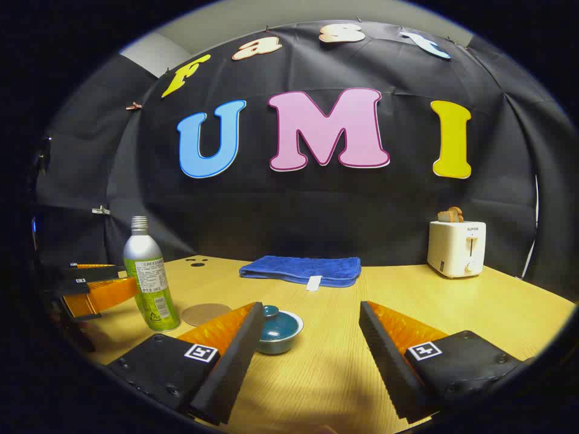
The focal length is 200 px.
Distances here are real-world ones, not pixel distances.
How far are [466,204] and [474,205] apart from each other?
0.109ft

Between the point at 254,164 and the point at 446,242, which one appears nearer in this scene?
the point at 446,242

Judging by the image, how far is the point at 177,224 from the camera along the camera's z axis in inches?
29.08

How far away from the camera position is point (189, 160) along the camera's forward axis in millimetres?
642

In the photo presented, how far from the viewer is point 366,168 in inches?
19.49

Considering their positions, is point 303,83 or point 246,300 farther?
point 303,83

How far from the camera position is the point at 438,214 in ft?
1.486

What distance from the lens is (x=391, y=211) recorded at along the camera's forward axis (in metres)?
0.505

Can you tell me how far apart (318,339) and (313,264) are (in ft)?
1.122

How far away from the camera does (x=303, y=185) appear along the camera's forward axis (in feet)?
1.847

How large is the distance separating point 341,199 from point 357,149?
0.173 metres

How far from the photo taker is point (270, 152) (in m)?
0.566

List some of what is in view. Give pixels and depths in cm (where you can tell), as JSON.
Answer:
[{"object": "teacup", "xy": [280, 329], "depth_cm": 17.1}, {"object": "white toaster", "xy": [457, 247], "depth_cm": 30.5}, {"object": "round tan coaster", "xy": [205, 313], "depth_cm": 26.9}, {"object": "folded blue towel", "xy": [301, 269], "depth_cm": 51.7}, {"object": "bottle", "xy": [149, 276]}]

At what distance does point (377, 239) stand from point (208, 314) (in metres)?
0.500

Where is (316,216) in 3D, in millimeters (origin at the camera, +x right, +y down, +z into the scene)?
(82, -3, 574)

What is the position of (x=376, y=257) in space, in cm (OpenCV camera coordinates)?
(27.0, 14.5, 54.9)

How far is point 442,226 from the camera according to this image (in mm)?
379

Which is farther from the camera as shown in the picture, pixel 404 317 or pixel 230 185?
pixel 230 185
